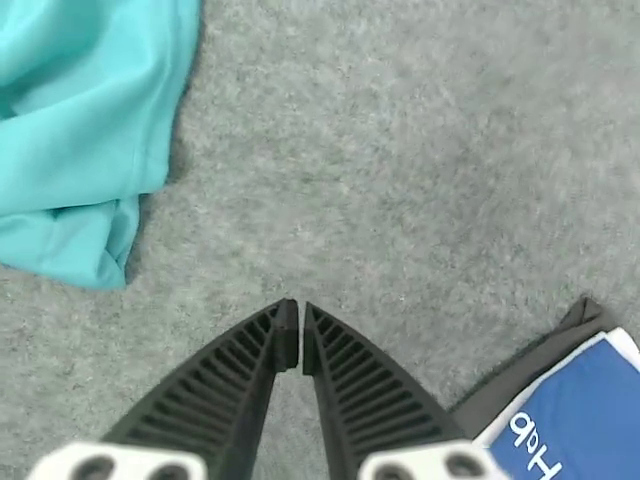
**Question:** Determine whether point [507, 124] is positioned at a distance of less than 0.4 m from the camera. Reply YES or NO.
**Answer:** YES

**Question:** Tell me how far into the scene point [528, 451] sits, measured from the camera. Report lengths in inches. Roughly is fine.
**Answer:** 11 in.

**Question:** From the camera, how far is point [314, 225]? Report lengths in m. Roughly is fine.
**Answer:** Roughly 0.29 m.

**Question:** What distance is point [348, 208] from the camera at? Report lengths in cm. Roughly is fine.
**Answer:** It's about 29 cm away.

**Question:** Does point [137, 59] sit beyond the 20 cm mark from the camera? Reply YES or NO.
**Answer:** YES

